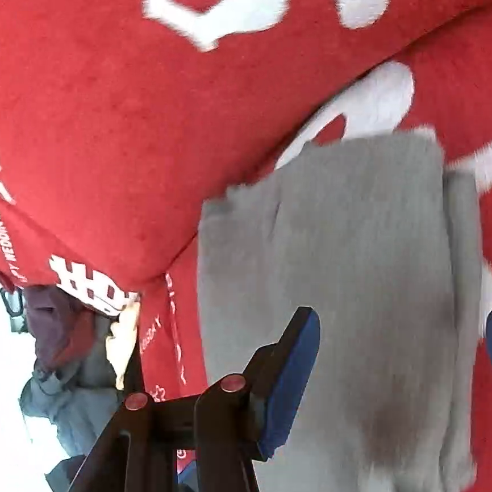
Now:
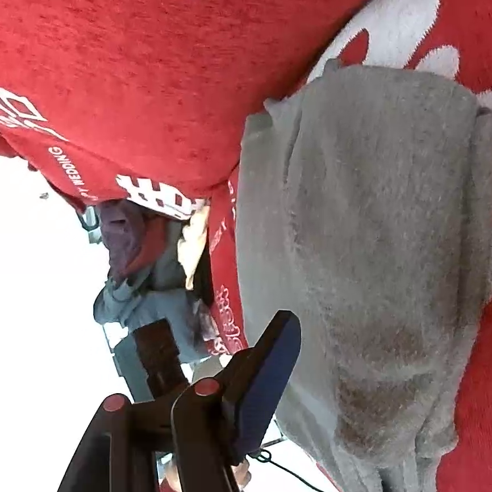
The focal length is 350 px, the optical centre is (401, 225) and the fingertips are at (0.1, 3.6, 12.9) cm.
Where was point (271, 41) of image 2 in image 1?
[260, 116]
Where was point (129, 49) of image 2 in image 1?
[121, 99]
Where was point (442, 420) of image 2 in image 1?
[460, 444]
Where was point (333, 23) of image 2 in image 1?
[312, 107]
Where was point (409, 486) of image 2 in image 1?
out of view
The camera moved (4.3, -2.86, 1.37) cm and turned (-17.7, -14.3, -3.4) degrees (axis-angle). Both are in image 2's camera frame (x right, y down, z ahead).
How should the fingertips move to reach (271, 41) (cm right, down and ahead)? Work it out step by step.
Same point in image 1: (260, 116)
Lens distortion: noticeable, but triangulation still works here
With the camera's turn undone = (260, 116) rotated by (17.7, 14.3, 3.4) degrees = (351, -14)
Shift in x = 351 - 271 = 80 px
Pixels from centre = 351 - 401 = -50 px
Depth = (focal length * move right - pixels from centre * move ahead) / shift = (350 * 4.3 - (-50) * 1.37) / 80 = (1505 - (-68.5)) / 80 = 1573.5 / 80 = 19.7 cm
Right of the camera ~ -8.6 cm
Down from the camera ~ -12.2 cm
From the fingertips = (right, down, depth) - fingertips = (-8.6, -12.2, 19.7) - (0.1, 3.6, 12.9) = (-8.7, -15.8, 6.8) cm
Is that point where the fingertips would close? no
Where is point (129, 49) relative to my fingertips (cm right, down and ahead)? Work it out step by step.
Same point in image 1: (121, 99)
Lens distortion: too large to triangulate
Depth ~ 15.2 cm
Right of the camera ~ -17.5 cm
Down from the camera ~ -11.4 cm
From the fingertips = (right, down, depth) - fingertips = (-17.5, -11.4, 15.2) - (0.1, 3.6, 12.9) = (-17.6, -15.0, 2.3) cm
Is that point where the fingertips would close? no
